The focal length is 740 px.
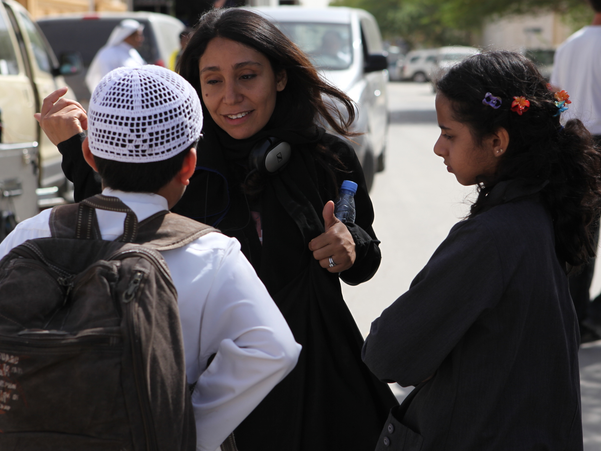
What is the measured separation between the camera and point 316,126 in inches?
92.8

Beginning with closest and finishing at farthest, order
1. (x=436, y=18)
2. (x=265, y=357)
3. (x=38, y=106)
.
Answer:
(x=265, y=357)
(x=38, y=106)
(x=436, y=18)

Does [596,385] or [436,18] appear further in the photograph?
[436,18]

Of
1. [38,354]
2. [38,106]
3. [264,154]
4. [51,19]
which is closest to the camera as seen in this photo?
[38,354]

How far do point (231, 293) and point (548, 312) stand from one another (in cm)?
72

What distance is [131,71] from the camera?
1418mm

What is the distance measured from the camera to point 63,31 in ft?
37.2

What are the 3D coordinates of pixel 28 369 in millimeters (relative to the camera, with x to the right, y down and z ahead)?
(-447, 235, 1226)

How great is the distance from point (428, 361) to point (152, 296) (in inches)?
26.5

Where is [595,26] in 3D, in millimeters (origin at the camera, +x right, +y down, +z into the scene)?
(1805, -1219, 4542)

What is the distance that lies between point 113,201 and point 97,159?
0.09m

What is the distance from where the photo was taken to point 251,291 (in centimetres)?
145

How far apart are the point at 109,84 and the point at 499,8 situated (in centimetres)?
2210

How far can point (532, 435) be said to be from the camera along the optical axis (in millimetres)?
1676

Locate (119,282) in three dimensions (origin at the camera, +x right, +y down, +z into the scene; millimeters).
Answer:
(-303, 96, 1253)

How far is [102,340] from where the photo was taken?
1.23m

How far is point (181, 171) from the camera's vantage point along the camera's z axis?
1.47 meters

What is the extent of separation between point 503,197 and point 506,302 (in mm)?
245

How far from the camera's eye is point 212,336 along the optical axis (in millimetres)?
1483

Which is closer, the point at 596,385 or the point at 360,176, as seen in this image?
the point at 360,176

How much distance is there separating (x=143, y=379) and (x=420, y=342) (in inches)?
25.5

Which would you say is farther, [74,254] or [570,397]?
[570,397]

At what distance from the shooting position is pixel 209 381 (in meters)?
1.48
